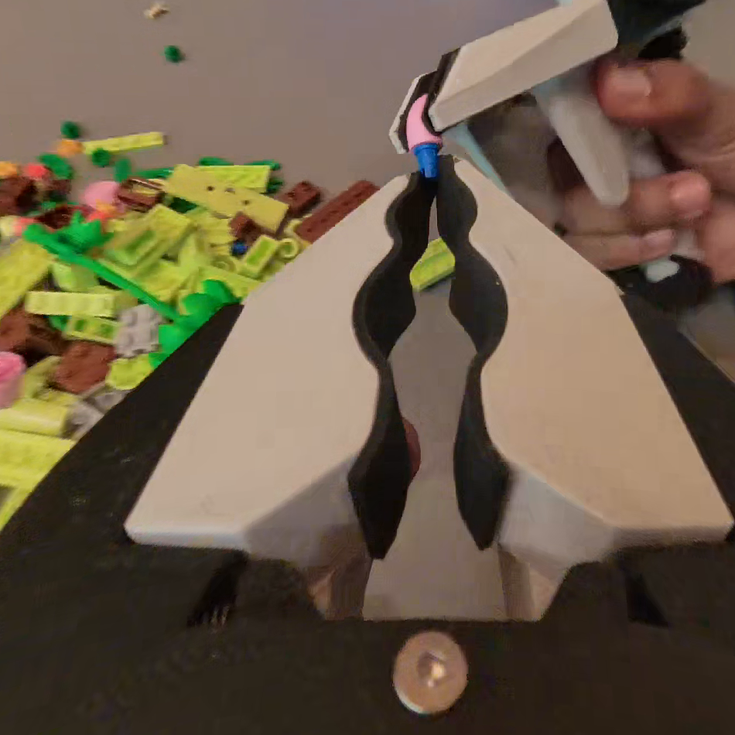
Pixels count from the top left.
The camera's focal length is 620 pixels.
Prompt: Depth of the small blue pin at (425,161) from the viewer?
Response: 0.131 m

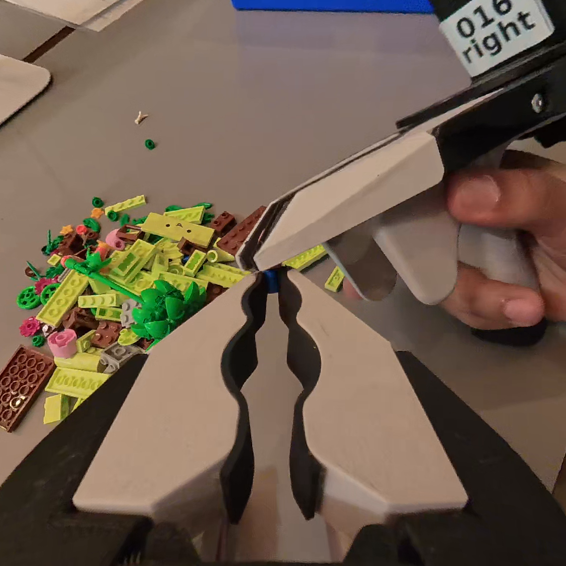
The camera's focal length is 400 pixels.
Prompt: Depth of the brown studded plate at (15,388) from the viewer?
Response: 0.240 m

